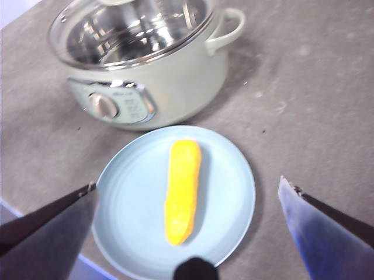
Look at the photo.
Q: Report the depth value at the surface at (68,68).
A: about 33.0 cm
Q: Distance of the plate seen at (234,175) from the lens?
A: about 33.5 cm
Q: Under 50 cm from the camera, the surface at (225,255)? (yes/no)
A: yes
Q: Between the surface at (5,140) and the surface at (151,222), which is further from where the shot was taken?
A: the surface at (5,140)
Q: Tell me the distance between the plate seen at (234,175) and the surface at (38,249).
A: about 27.4 cm
